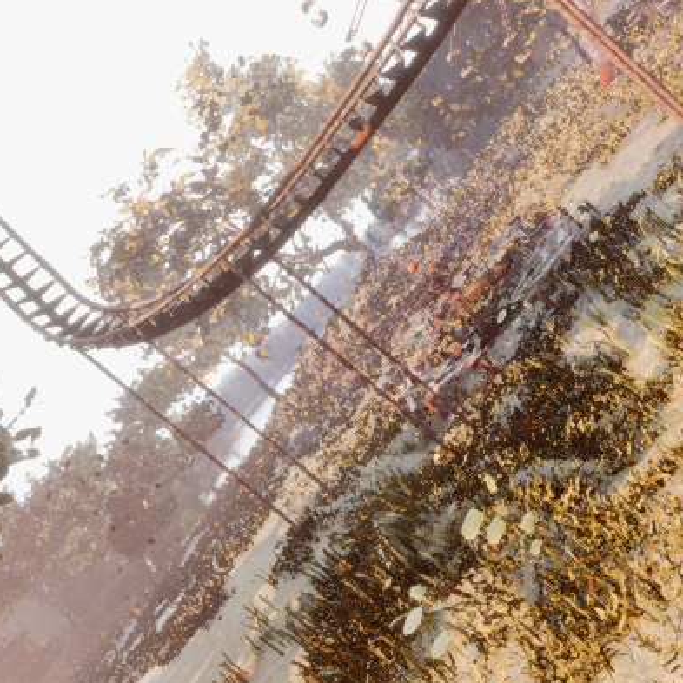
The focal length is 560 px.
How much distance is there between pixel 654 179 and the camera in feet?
65.2

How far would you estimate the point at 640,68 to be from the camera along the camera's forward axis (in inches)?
515

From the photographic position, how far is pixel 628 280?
16614 mm

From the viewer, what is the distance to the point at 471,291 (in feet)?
96.9

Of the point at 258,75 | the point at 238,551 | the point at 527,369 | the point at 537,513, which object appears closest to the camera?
the point at 537,513

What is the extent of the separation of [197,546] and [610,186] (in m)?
43.8

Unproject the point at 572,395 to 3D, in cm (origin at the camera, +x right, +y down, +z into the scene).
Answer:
(610, 140, 1455)

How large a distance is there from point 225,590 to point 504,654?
23.6 m

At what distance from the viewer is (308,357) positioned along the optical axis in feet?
203

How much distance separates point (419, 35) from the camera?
1422 centimetres

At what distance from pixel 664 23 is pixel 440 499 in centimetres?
4636

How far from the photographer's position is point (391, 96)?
14.9m

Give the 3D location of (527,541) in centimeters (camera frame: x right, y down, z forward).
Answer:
(315, 336, 941)

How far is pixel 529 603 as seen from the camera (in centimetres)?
875

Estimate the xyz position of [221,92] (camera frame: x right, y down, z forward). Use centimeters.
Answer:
(-1417, -2962, 6569)

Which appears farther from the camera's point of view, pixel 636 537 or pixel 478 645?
pixel 478 645

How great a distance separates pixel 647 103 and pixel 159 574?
6063cm

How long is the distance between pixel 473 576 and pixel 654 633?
12.9 feet

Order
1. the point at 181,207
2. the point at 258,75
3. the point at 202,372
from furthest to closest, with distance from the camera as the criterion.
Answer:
the point at 202,372
the point at 258,75
the point at 181,207

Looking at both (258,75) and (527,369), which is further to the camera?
(258,75)

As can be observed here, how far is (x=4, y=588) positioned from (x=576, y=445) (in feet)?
193

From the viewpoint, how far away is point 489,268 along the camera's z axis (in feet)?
93.5

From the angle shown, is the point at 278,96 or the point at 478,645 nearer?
the point at 478,645
